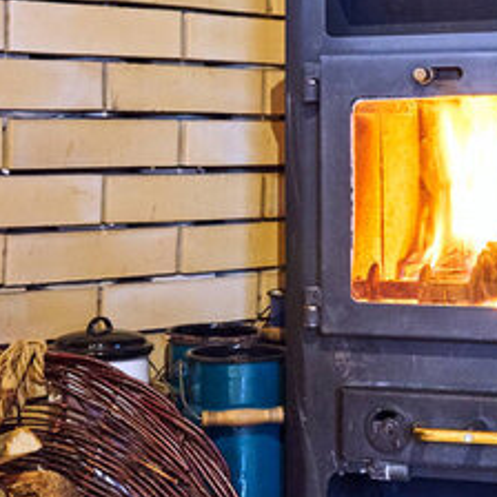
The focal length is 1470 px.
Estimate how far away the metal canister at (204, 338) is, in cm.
271.3
